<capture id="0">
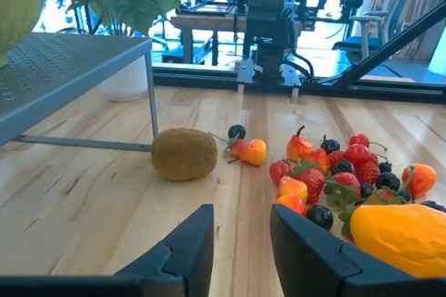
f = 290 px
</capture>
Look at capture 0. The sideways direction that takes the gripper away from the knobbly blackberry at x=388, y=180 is left.
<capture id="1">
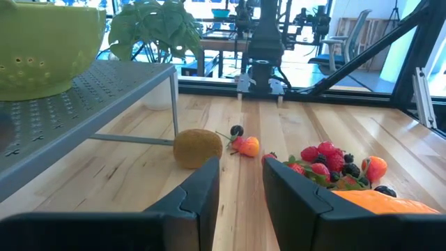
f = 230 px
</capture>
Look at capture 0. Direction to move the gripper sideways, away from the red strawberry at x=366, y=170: left.
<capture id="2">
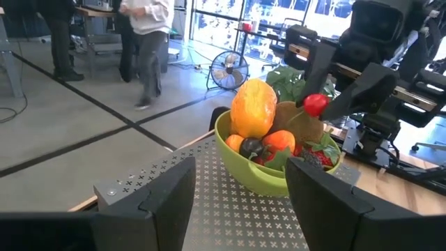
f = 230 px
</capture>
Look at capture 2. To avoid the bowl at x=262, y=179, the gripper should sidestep left.
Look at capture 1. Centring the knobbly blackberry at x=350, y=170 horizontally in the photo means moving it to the left.
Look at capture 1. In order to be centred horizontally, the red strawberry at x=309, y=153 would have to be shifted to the left.
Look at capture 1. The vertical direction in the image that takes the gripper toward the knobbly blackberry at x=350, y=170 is down.
